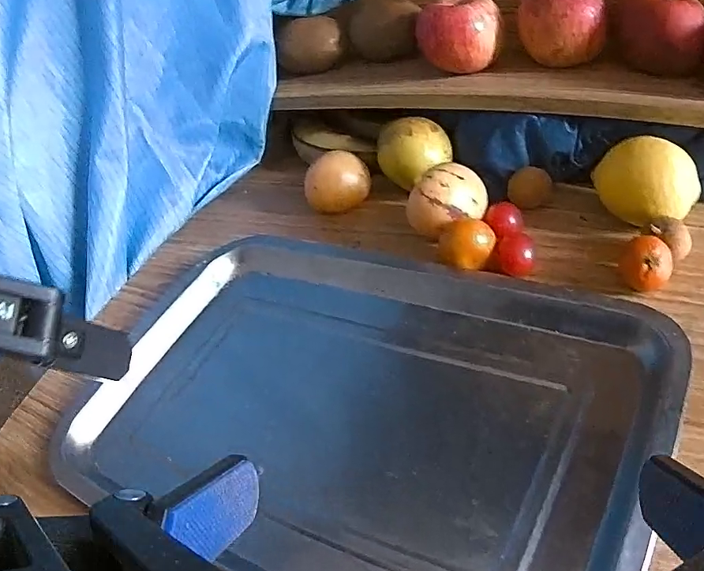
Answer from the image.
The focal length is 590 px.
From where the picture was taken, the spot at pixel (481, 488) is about 0.229 m away.
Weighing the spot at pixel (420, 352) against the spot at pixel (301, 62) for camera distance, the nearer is the spot at pixel (420, 352).
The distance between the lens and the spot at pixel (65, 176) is 0.403 m.
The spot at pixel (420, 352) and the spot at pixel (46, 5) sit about 0.347 m from each other.
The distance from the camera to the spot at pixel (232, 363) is 0.326 m.
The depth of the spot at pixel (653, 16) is 0.309 m.
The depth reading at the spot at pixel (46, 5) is 0.341 m.
